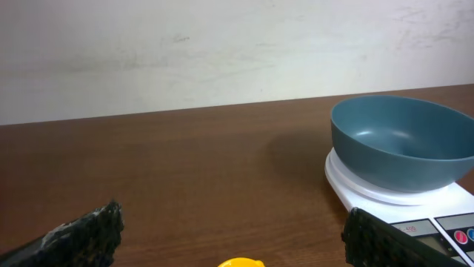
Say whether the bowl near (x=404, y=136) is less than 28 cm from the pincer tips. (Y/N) N
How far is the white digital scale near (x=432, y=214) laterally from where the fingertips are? Should be 22.3 cm to the right.
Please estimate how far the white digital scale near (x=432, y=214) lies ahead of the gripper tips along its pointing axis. About 13.4 cm.
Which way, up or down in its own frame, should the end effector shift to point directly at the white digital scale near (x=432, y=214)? The gripper should go down.
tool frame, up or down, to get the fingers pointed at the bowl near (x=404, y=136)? It's down.
